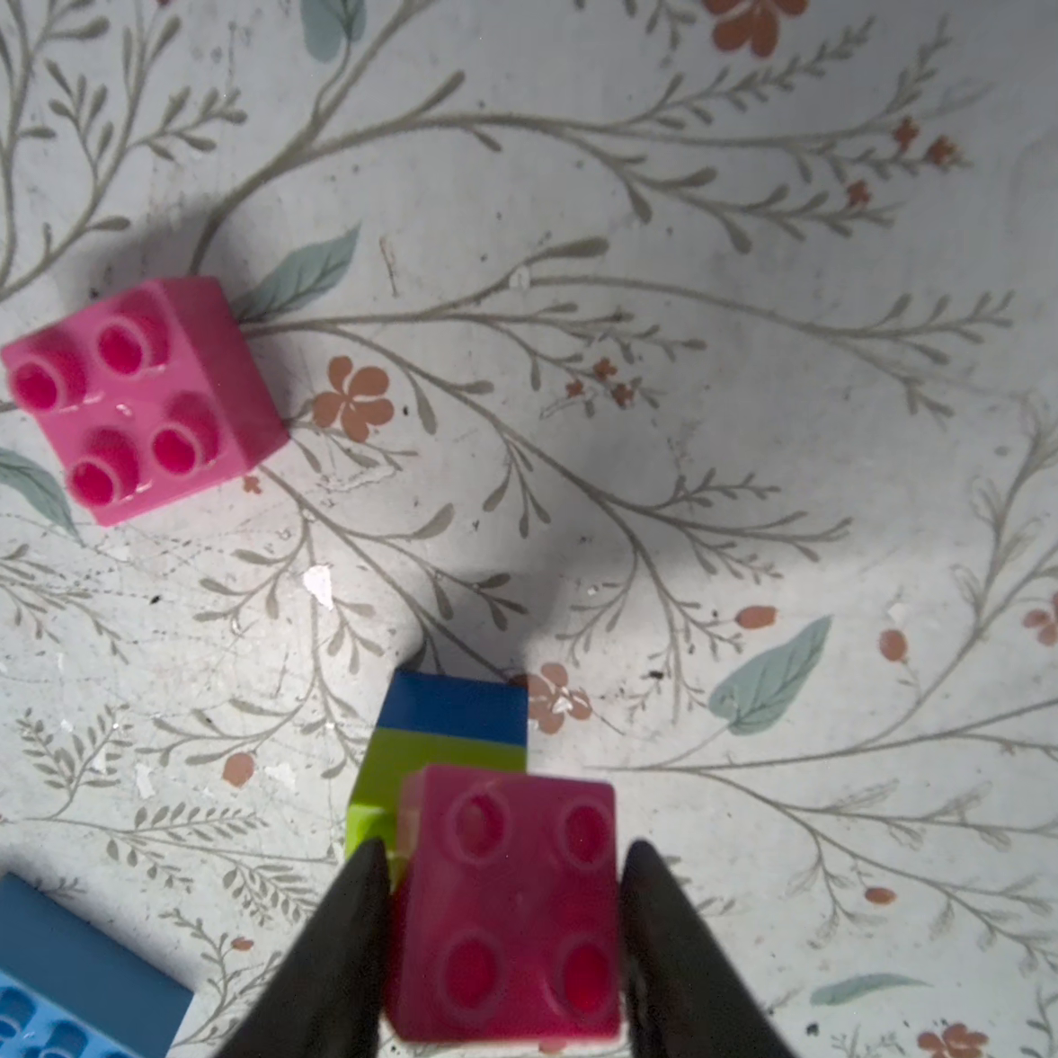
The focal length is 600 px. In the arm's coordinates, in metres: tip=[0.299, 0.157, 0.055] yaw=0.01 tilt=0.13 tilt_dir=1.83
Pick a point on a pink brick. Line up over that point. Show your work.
Pink brick: at (138, 387)
Where the gripper would land: (516, 872)
Offset right in the image ≈ -0.064 m
Offset up in the image ≈ 0.066 m
Image right, in the arm's axes = (cos(yaw), sin(yaw)) = (cos(0.01), sin(0.01)) = (1.000, 0.010)
Image up, in the arm's axes = (-sin(yaw), cos(yaw)) = (-0.010, 1.000)
Move = offset right * image right + offset up * image up = -0.064 * (1.000, 0.010) + 0.066 * (-0.010, 1.000) = (-0.065, 0.065) m
Goal = tip + move = (0.299, 0.157) + (-0.065, 0.065) = (0.234, 0.222) m
Length of the move = sqrt((-0.065)^2 + 0.065^2) = 0.092 m
Lined up before moving (within 0.02 m)? 0.092 >= 0.02, so no
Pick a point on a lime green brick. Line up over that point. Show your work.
Lime green brick: at (403, 751)
Where the gripper would land: (516, 872)
Offset right in the image ≈ -0.023 m
Offset up in the image ≈ 0.001 m
Image right, in the arm's axes = (cos(yaw), sin(yaw)) = (cos(0.01), sin(0.01)) = (1.000, 0.010)
Image up, in the arm's axes = (-sin(yaw), cos(yaw)) = (-0.010, 1.000)
Move = offset right * image right + offset up * image up = -0.023 * (1.000, 0.010) + 0.001 * (-0.010, 1.000) = (-0.023, 0.001) m
Goal = tip + move = (0.299, 0.157) + (-0.023, 0.001) = (0.276, 0.158) m
Length of the move = sqrt((-0.023)^2 + 0.001^2) = 0.023 m
Lined up before moving (within 0.02 m)? 0.023 >= 0.02, so no
